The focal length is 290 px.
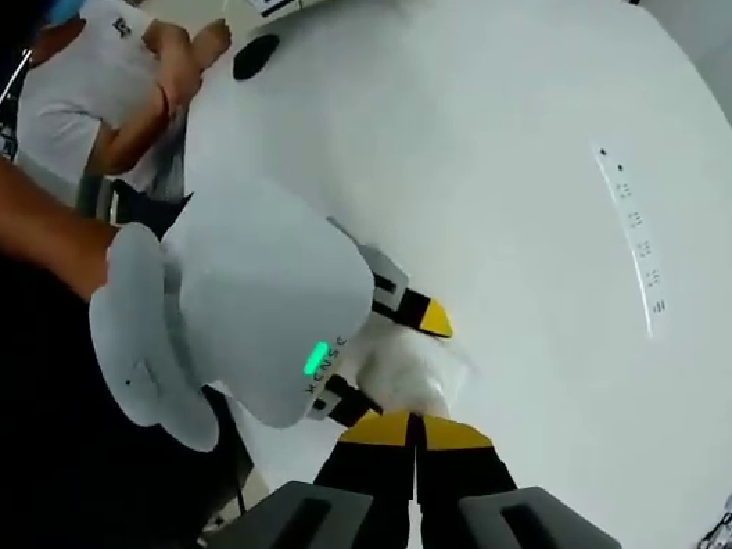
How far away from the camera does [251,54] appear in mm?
372

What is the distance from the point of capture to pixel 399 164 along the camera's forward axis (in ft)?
1.07

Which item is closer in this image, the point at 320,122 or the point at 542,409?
the point at 542,409

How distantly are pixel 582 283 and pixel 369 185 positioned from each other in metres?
0.28

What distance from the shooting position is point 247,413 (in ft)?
1.09

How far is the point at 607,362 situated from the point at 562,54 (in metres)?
0.49

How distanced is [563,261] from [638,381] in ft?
0.70

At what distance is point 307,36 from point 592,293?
0.59 metres

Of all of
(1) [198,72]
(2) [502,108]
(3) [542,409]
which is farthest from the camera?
(1) [198,72]

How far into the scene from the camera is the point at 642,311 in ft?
0.83

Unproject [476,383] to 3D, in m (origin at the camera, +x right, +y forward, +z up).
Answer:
(0.119, 0.290, -0.121)

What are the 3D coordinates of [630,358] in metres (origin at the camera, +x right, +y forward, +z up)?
(0.337, 0.252, -0.110)

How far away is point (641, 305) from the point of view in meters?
0.26

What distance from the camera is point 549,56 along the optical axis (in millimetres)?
305

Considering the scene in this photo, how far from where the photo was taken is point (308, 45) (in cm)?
37.6

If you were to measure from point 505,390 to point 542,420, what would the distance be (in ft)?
0.23

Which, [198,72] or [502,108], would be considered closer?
[502,108]

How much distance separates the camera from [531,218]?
0.29m

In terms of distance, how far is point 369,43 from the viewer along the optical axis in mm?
355

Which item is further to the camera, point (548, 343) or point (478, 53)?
point (478, 53)

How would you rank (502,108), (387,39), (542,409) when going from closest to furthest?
(542,409)
(502,108)
(387,39)

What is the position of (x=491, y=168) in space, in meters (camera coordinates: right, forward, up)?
(0.145, 0.308, 0.127)

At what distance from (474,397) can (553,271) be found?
170mm
